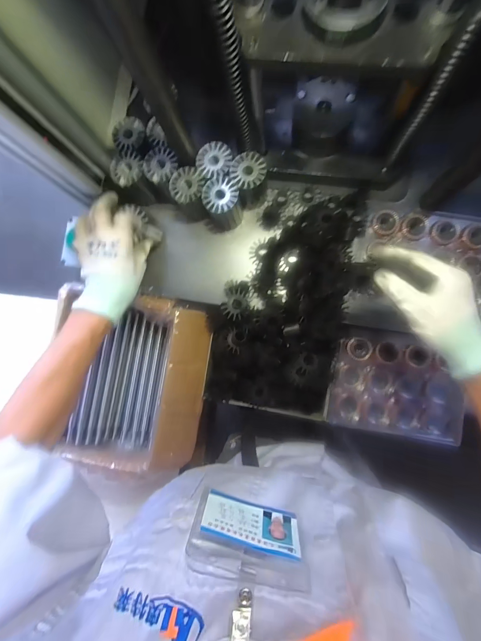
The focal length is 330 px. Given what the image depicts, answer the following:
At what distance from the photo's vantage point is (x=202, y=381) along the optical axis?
0.582 metres

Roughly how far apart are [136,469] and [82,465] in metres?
0.098

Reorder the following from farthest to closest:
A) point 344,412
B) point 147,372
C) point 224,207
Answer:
point 147,372 → point 344,412 → point 224,207

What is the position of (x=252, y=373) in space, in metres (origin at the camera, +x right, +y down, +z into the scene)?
(0.019, 0.088, 0.549)

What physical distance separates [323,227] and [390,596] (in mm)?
435

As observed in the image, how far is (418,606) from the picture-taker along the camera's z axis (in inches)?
9.18

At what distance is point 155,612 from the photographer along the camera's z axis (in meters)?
0.228

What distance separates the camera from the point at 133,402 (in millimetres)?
633

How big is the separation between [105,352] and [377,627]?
1.725ft

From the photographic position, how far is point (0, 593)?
0.707 ft

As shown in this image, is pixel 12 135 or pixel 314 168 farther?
pixel 314 168

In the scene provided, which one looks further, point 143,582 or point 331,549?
point 331,549

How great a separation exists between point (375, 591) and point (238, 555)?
0.105 m

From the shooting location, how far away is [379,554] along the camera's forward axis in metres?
0.281

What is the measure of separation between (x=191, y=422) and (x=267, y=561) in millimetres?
328

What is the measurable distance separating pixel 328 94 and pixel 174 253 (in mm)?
329

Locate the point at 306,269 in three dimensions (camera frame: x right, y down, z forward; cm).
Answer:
(9.8, -7.6, 48.9)

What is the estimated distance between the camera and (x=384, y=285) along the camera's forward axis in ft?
1.204

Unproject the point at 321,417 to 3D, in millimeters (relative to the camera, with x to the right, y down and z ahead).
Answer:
(136, 165, 558)

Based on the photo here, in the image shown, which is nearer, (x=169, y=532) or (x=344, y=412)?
(x=169, y=532)

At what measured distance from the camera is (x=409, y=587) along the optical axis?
0.247 metres

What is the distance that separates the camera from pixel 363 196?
52.3 centimetres

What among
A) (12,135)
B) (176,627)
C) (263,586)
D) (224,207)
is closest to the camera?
(176,627)
